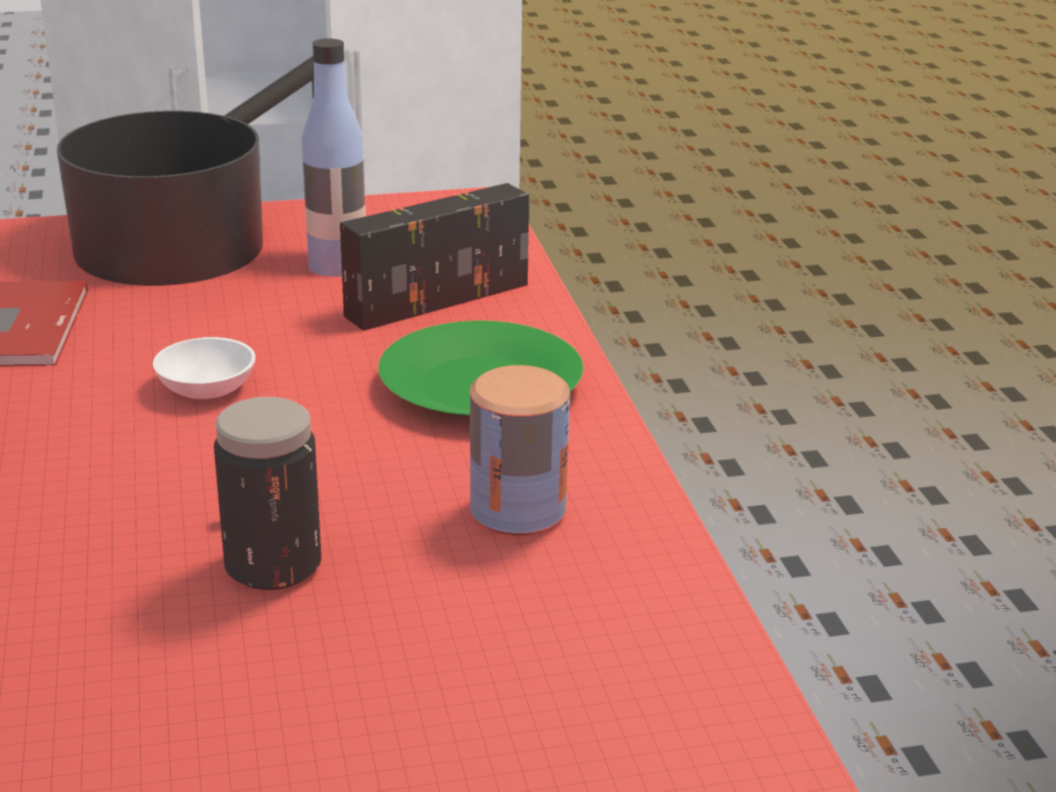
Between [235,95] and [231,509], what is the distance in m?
2.15

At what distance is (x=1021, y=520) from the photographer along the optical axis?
2.83 metres

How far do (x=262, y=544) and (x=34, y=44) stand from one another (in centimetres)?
456.7

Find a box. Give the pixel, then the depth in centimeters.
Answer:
[434, 255], 152.5 centimeters

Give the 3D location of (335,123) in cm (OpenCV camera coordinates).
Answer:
(-18.5, -26.3, 155.3)

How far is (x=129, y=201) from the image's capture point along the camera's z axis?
1550 millimetres

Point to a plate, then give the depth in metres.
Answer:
[466, 354], 1.462 metres

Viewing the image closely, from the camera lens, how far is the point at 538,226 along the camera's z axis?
3974 millimetres

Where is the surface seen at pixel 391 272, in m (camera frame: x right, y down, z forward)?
(-0.128, -0.115, 1.503)

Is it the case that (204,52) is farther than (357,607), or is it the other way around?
(204,52)

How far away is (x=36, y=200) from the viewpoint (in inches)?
160.39

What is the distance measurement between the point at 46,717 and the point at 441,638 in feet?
0.86

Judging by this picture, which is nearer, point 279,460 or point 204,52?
point 279,460

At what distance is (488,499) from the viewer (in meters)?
1.20

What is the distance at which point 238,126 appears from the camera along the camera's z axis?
66.45 inches

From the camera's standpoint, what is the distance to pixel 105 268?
1.60 metres

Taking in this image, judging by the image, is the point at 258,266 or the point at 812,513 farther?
the point at 812,513

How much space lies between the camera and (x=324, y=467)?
129.4 cm

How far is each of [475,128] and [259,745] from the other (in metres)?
2.13
